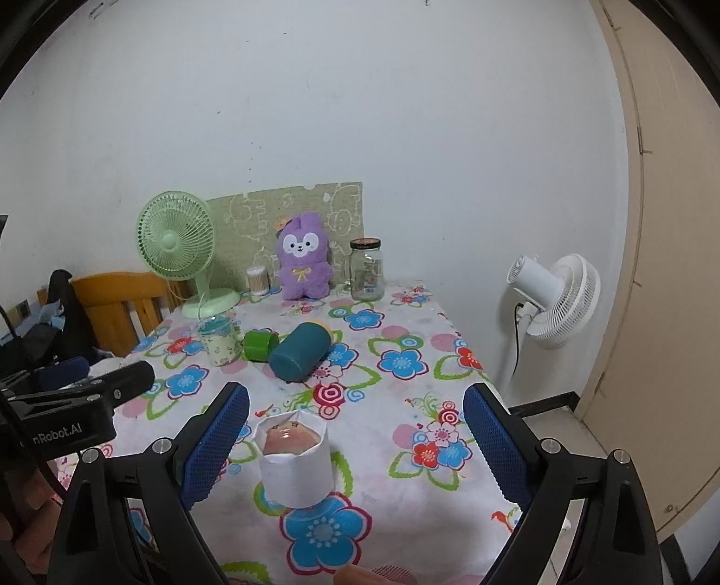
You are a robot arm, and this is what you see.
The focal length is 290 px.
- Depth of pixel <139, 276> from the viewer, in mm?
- 725 mm
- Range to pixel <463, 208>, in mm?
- 767 mm
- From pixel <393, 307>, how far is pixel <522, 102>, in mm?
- 779 mm
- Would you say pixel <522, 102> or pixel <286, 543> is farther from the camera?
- pixel <522, 102>
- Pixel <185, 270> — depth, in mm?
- 586 mm
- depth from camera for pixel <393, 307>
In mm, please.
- 653 mm
